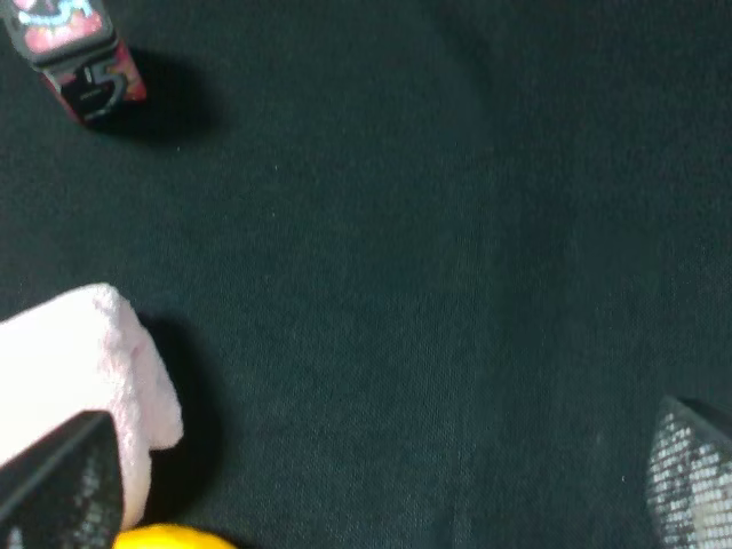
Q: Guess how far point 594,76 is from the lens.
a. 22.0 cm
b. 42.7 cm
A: b
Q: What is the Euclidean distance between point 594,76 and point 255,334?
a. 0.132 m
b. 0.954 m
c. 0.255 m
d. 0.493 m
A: c
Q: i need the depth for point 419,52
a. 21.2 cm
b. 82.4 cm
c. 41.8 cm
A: c
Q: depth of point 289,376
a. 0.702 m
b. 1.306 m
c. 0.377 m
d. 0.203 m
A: c
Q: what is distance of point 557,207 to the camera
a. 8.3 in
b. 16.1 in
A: b
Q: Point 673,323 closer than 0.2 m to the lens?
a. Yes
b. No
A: b
